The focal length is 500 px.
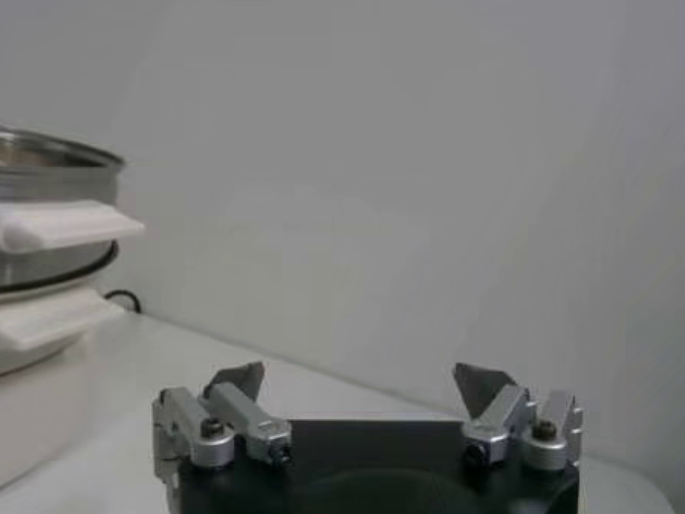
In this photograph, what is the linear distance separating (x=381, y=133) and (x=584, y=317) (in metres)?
0.277

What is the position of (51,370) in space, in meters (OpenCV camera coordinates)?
(-0.198, 0.077, 0.336)

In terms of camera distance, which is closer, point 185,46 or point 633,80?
point 633,80

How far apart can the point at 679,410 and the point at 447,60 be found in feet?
1.345

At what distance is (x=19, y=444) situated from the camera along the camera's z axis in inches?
12.71

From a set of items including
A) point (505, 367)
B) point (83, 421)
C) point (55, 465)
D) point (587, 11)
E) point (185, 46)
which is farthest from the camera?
point (185, 46)

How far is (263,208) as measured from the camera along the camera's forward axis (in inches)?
23.17

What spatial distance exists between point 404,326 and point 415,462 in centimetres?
41.4

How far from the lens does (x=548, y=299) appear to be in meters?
0.505

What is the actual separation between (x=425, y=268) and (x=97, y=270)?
0.324 metres

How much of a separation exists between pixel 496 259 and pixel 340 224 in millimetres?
172

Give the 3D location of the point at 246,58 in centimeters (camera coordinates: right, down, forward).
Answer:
(-11.1, -22.9, 57.6)

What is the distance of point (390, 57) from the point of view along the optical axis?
1.691 feet

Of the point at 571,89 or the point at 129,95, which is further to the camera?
the point at 129,95

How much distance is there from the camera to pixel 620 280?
0.481 metres

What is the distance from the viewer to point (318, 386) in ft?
1.861

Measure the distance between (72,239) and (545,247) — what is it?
1.360 feet

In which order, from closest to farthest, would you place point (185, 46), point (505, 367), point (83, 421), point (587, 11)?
point (83, 421)
point (587, 11)
point (505, 367)
point (185, 46)

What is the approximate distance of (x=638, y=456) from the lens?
19.89 inches

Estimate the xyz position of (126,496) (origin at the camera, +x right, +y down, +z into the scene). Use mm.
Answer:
(-153, 169, 350)

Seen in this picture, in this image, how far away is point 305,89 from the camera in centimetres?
56.0

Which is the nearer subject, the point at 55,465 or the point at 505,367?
the point at 55,465

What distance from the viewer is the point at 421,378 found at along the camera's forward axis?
56.3cm
